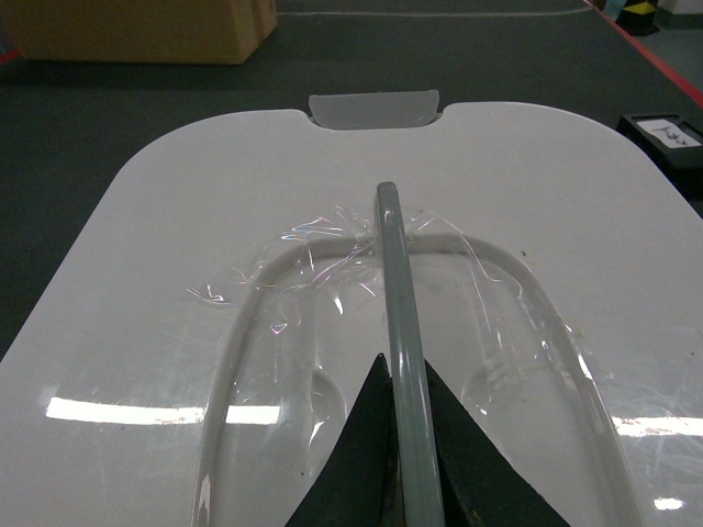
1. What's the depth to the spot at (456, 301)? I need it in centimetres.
About 13.8 cm.
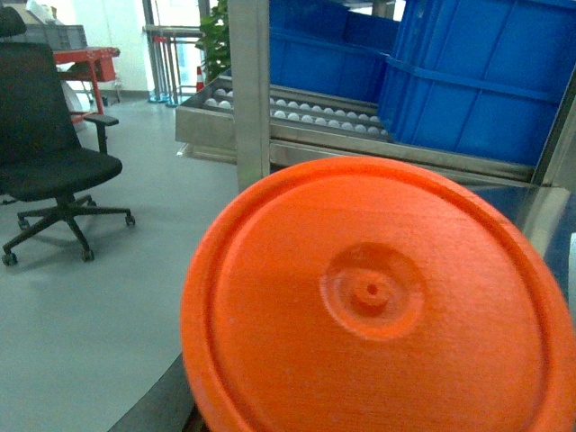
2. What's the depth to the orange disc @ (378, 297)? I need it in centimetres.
About 8.8 cm.
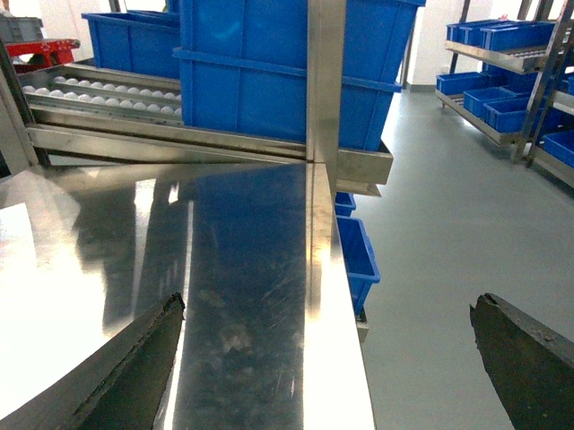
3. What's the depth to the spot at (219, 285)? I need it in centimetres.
About 41.9 cm.
